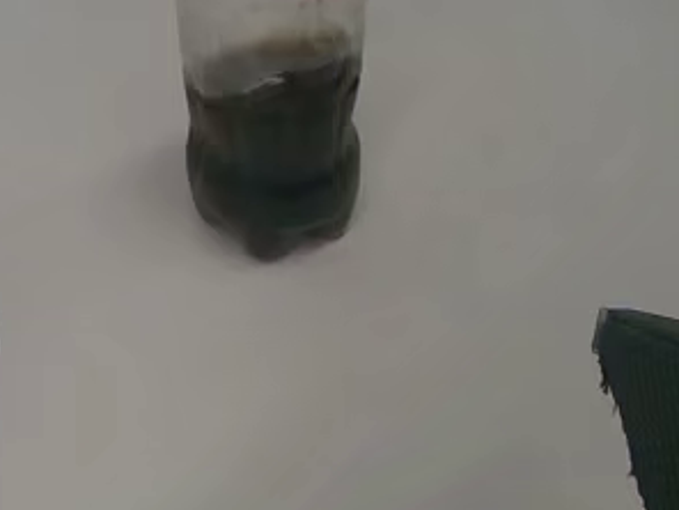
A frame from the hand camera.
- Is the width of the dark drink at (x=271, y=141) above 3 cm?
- Yes
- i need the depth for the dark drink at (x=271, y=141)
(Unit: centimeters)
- 28.1 cm, roughly.
